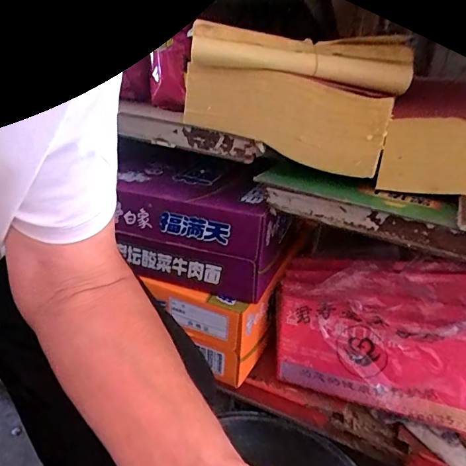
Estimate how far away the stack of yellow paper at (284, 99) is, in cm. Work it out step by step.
Edge pixels: (185, 74), (406, 90)
Real span ≈ 29.8 cm
Span in the image = √((406 − 185)² + (90 − 74)²) = 222 px
Focal length ≈ 420 px
Depth = focal length × real span / span in the image = 420 × 29.8 / 222 = 56.4 cm
